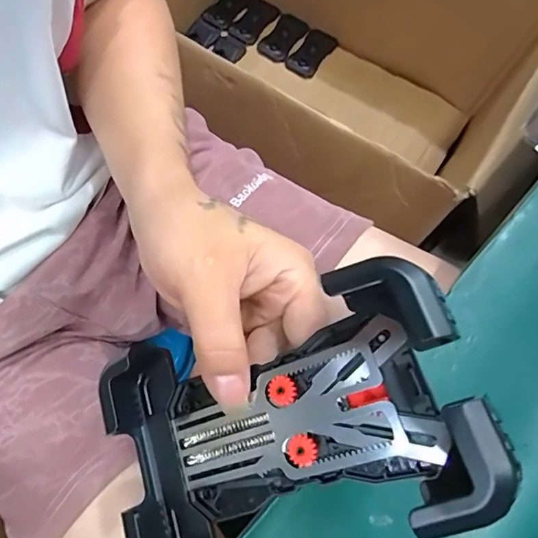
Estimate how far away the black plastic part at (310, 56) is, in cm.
86.8
